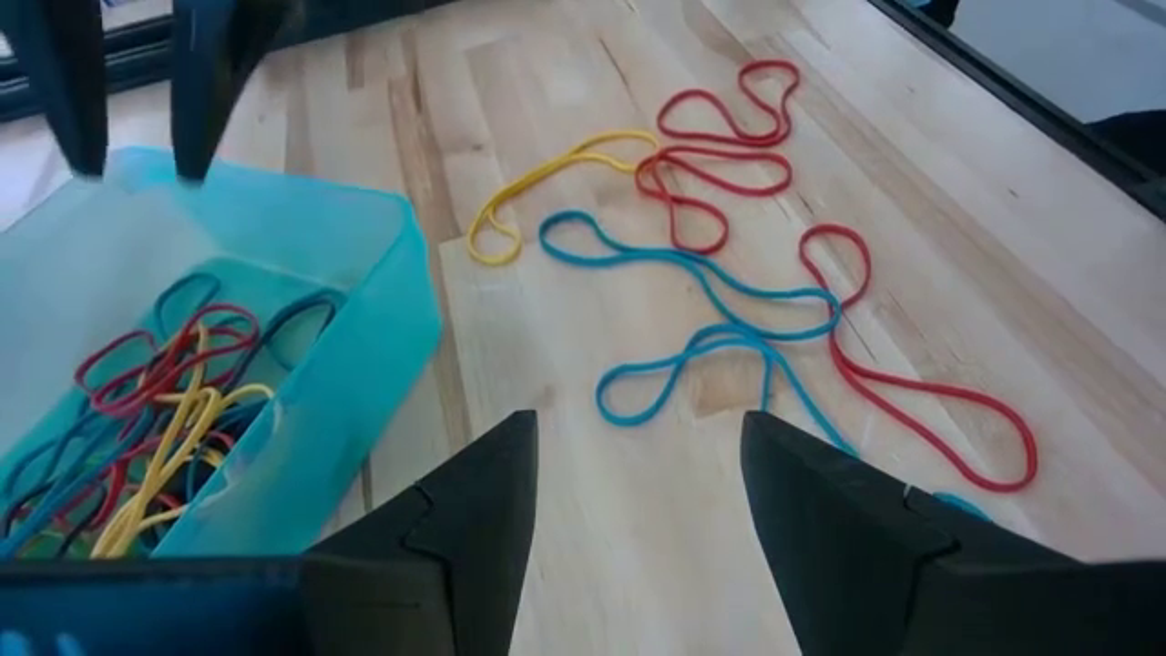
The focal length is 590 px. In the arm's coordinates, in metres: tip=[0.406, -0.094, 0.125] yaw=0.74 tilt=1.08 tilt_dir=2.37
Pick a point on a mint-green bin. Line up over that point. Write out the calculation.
Mint-green bin: at (128, 230)
Spot straight below the gripper: (662, 618)
Offset right in the image ≈ -0.253 m
Offset up in the image ≈ 0.178 m
Image right, in the arm's axes = (cos(yaw), sin(yaw)) = (cos(0.74), sin(0.74)) = (0.738, 0.674)
Image up, in the arm's axes = (-sin(yaw), cos(yaw)) = (-0.674, 0.738)
Move = offset right × image right + offset up × image up = -0.253 × (0.738, 0.674) + 0.178 × (-0.674, 0.738) = (-0.307, -0.039) m
Goal = tip + move = (0.406, -0.094) + (-0.307, -0.039) = (0.099, -0.133) m
Length of the move = √((-0.307)² + (-0.039)²) = 0.309 m
Lined up before moving (within 0.02 m)? 0.309 ≥ 0.02, so no
